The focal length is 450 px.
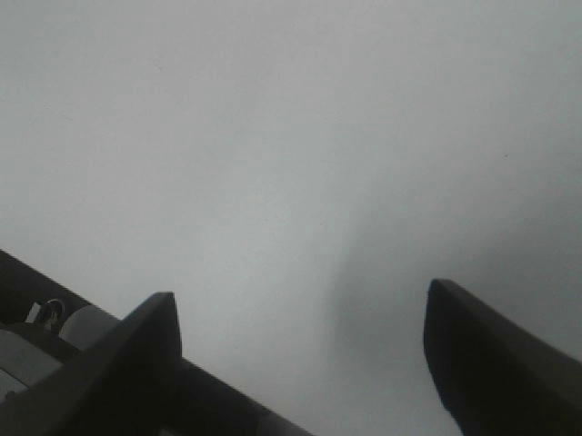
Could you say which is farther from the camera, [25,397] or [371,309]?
[371,309]

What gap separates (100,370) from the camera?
7.8 cm

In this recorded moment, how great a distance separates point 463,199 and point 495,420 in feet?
0.45

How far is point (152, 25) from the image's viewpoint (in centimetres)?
26.6

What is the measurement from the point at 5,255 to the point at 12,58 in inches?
4.77

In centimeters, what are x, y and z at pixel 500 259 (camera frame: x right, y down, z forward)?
(9.3, 2.6, 20.4)

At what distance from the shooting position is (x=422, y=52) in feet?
0.73

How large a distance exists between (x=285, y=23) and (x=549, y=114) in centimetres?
13.8

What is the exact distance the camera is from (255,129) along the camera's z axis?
24.4 centimetres

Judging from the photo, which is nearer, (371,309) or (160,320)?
(160,320)

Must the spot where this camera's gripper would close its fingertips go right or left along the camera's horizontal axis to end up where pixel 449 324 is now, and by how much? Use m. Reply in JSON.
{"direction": "right", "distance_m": 0.031}

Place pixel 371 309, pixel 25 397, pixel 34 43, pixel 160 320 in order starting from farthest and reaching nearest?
1. pixel 34 43
2. pixel 371 309
3. pixel 160 320
4. pixel 25 397

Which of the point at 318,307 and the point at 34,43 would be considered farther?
the point at 34,43

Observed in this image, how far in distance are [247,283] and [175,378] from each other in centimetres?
11.9

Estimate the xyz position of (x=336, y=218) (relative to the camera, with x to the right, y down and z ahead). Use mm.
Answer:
(23, 9, 228)

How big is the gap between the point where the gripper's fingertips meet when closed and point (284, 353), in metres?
0.12

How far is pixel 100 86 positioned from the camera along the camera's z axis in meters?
0.27

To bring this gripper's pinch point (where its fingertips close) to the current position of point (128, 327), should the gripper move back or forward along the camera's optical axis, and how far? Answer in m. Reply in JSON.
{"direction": "back", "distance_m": 0.023}

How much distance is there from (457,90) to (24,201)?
24.7cm

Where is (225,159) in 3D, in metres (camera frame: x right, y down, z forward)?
(-0.035, -0.023, 0.246)

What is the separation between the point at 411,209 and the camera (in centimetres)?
21.6

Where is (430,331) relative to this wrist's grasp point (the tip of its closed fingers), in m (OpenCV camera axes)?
(0.030, -0.006, -0.001)

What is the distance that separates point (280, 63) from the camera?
245 mm

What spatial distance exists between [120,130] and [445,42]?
0.18 meters

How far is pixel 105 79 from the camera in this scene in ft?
0.88

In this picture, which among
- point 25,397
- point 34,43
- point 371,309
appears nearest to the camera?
point 25,397

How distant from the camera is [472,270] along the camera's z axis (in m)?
0.21
